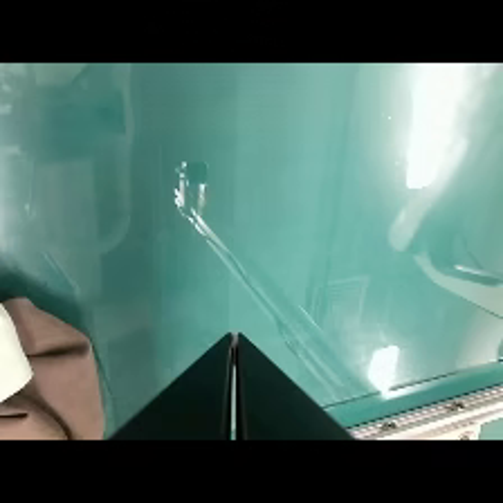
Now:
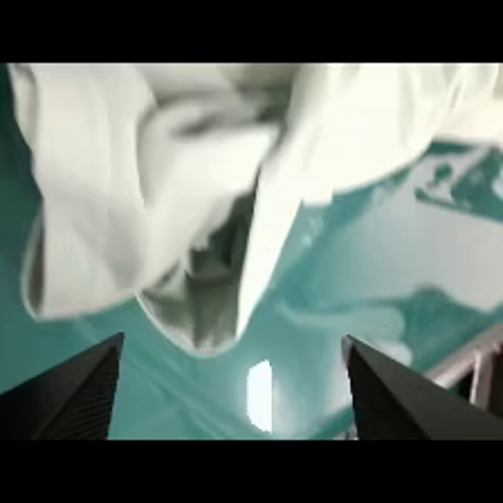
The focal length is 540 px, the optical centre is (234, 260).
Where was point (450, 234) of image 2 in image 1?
out of view
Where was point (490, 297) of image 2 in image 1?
out of view
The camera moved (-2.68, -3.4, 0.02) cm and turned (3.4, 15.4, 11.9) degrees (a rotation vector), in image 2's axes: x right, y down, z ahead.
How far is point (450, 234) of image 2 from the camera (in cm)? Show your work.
Match in image 1: out of view, so can't triangulate
Depth by eye ≈ 49.4 cm
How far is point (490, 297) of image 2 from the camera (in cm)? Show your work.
Match in image 1: out of view, so can't triangulate
Depth by eye ≈ 59.0 cm
